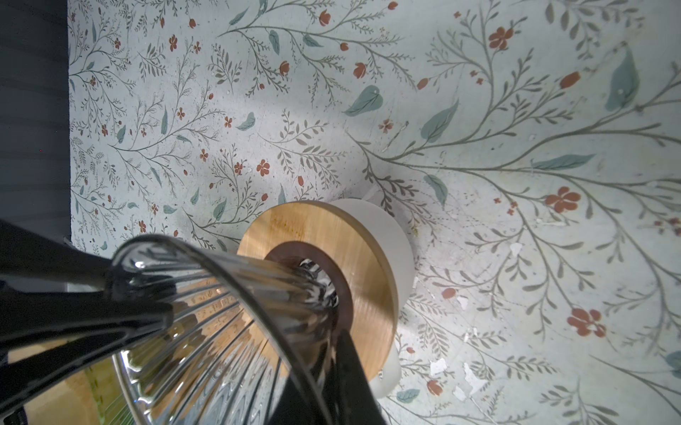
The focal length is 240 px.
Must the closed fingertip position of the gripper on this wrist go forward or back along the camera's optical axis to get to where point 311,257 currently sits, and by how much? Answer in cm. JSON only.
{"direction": "forward", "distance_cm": 2.8}

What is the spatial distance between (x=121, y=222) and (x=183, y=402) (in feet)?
1.32

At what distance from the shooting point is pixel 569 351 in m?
0.16

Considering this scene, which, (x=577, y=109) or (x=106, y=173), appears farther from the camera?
(x=106, y=173)

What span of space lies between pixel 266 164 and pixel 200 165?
4.09 inches

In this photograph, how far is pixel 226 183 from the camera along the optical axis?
280 millimetres

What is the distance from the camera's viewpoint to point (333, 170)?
21.9 cm

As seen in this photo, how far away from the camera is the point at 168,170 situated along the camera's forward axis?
0.33 meters

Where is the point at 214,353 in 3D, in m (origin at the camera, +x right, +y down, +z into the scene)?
(-0.058, 0.070, 0.120)

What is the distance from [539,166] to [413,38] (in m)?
0.12

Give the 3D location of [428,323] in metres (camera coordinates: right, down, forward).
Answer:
(0.082, 0.090, 0.197)

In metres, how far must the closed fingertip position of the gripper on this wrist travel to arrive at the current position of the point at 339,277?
0.03

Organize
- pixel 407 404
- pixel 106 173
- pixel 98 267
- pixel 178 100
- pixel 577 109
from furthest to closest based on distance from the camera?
1. pixel 106 173
2. pixel 178 100
3. pixel 407 404
4. pixel 577 109
5. pixel 98 267

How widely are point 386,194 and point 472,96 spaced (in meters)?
0.09

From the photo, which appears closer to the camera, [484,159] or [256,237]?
[256,237]

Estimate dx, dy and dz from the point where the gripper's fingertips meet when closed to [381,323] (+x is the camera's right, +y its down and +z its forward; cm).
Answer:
(2.5, 0.0, 1.5)

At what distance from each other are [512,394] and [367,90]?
0.24 m

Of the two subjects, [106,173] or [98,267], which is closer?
[98,267]

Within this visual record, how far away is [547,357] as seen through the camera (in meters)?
0.16

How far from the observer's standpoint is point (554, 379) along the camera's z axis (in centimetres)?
16.4

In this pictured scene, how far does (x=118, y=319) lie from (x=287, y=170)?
17.6 cm

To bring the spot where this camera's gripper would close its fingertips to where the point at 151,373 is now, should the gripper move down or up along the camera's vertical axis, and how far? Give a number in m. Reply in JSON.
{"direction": "down", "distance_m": 0.020}

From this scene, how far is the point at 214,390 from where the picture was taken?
115 millimetres

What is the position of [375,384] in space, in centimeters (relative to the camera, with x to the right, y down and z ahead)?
(4.4, 15.6, 22.4)

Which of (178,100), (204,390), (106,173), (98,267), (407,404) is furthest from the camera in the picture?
(106,173)

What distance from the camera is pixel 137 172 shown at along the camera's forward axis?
0.36 meters

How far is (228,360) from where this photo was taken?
0.12 metres
